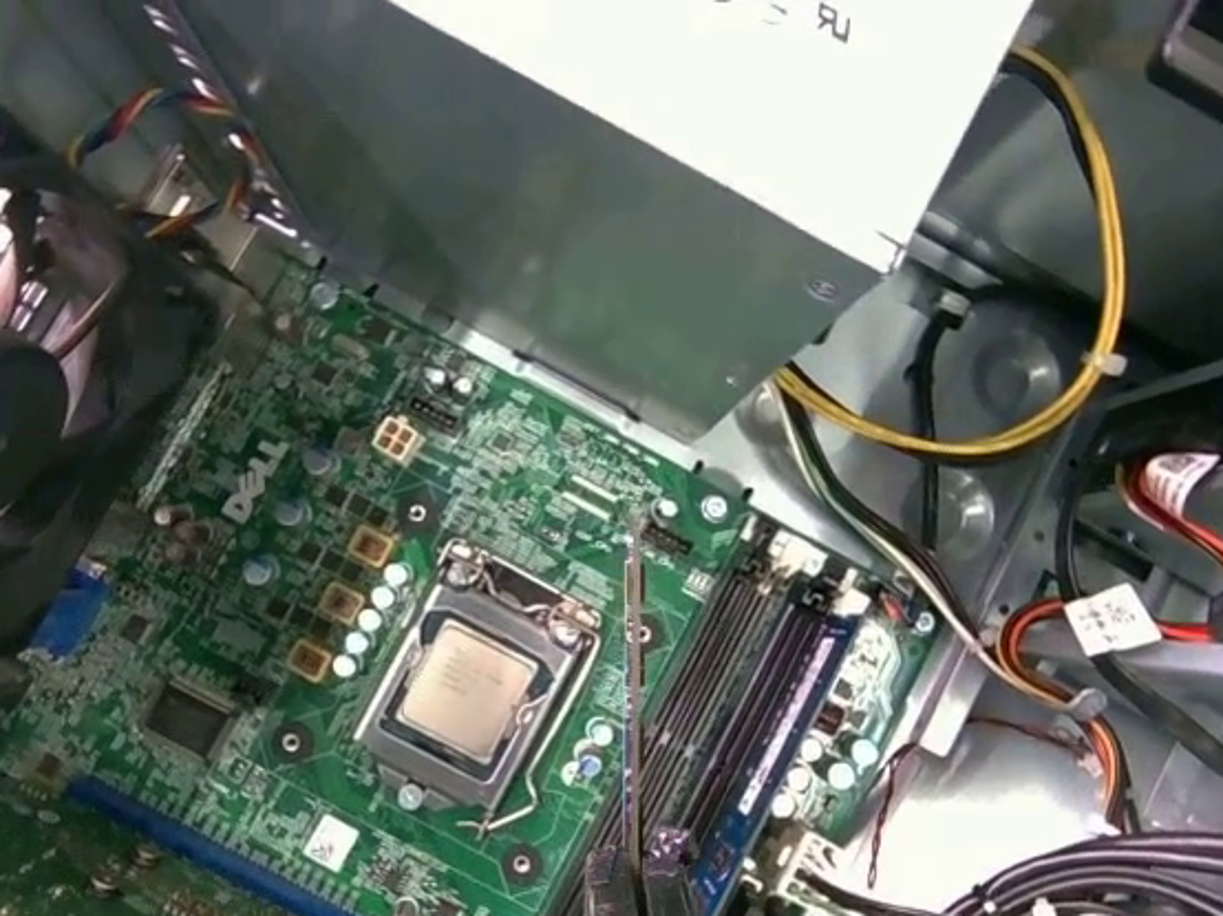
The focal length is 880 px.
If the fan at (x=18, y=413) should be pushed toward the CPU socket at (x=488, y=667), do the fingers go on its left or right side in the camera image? left
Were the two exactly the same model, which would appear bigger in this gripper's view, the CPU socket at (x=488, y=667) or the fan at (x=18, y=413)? the fan
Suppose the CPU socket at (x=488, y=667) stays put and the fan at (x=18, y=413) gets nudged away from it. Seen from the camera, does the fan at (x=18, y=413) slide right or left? left
